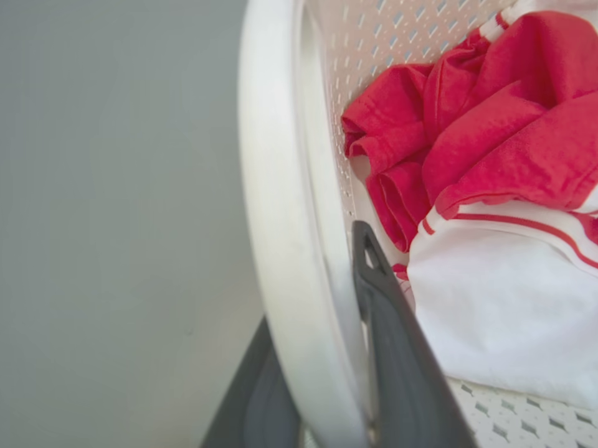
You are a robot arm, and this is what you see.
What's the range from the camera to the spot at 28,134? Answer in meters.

about 0.228 meters

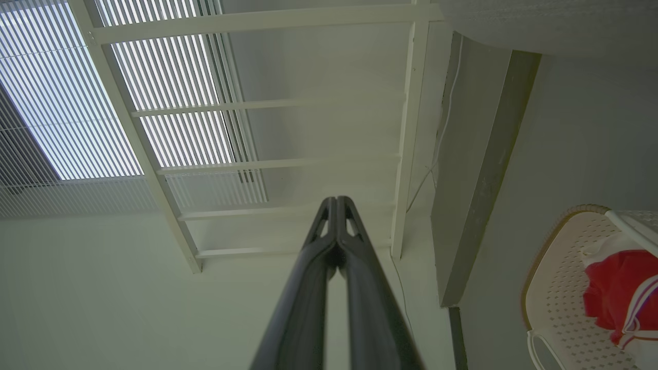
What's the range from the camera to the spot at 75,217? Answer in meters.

about 1.155 meters

